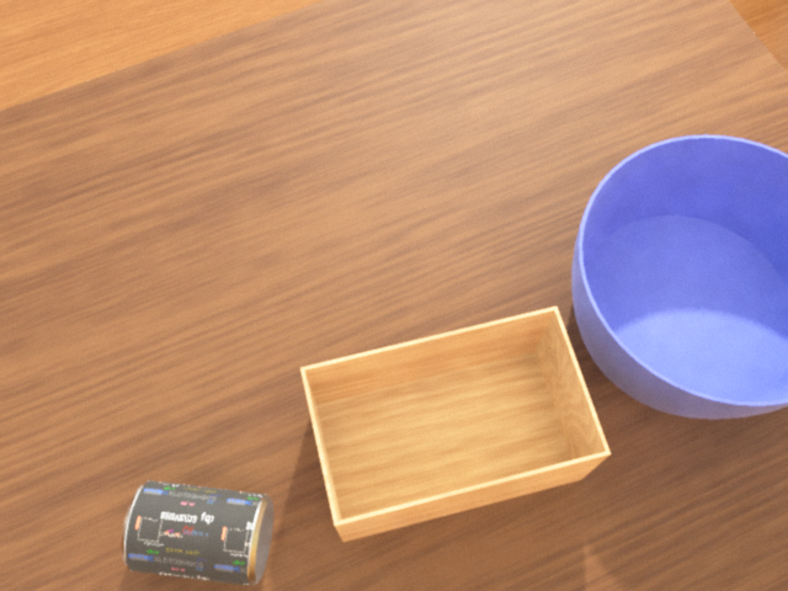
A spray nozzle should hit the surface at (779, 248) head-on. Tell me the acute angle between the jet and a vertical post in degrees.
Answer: 75
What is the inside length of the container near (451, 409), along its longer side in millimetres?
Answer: 217
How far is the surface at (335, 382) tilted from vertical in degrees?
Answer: 0
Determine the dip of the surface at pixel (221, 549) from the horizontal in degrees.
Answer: 23
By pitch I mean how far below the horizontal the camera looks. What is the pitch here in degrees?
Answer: 66
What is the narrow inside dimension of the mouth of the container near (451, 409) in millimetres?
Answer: 125
